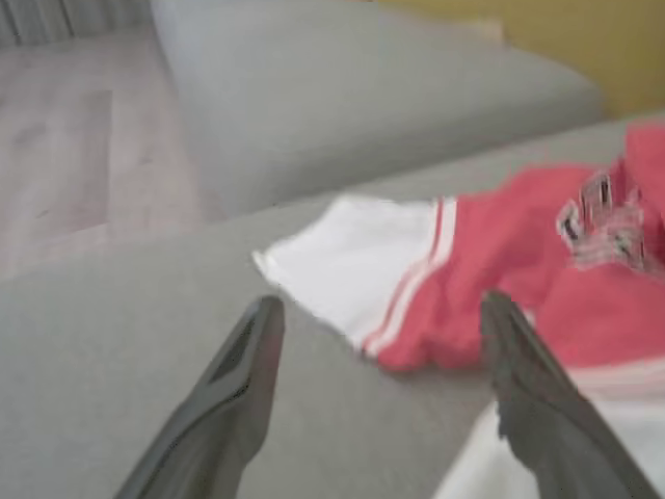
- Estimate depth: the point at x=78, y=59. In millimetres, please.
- Approximately 2741 millimetres
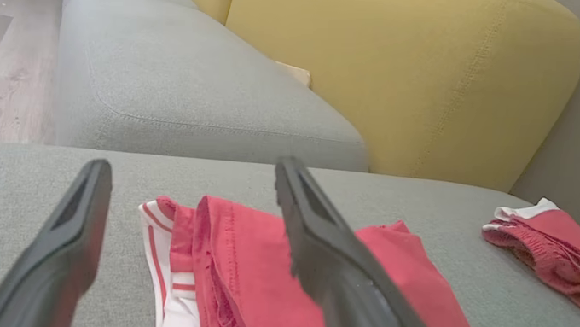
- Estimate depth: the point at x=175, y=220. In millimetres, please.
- Approximately 268 millimetres
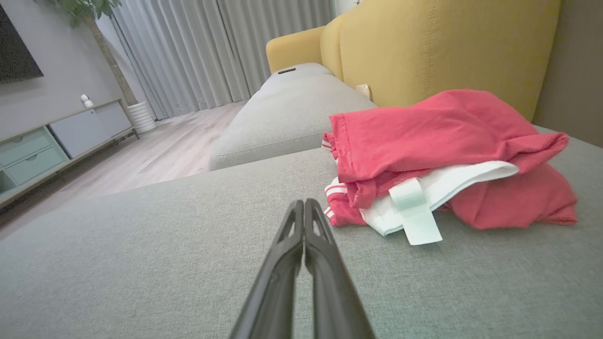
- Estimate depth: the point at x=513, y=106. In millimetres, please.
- Approximately 530 millimetres
